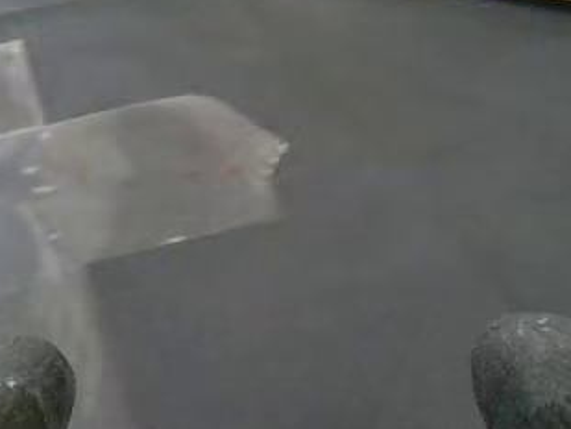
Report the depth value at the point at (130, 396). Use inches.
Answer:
7.2
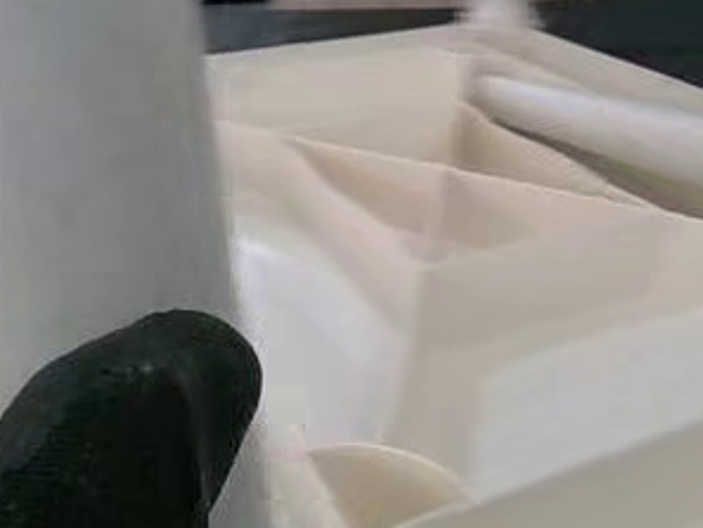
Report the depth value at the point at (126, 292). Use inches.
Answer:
4.3
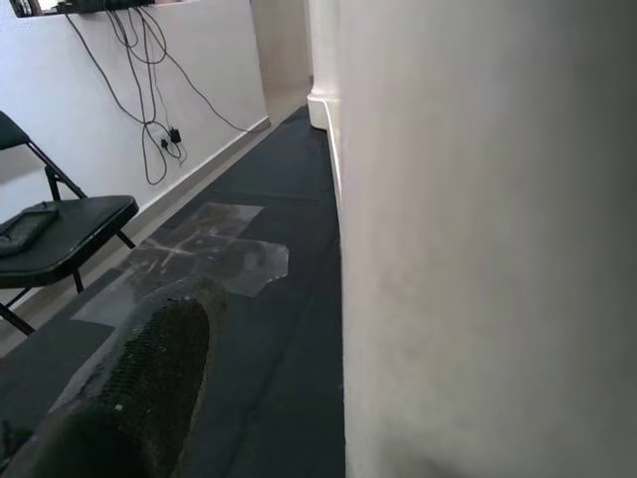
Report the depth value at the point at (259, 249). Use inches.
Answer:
13.9
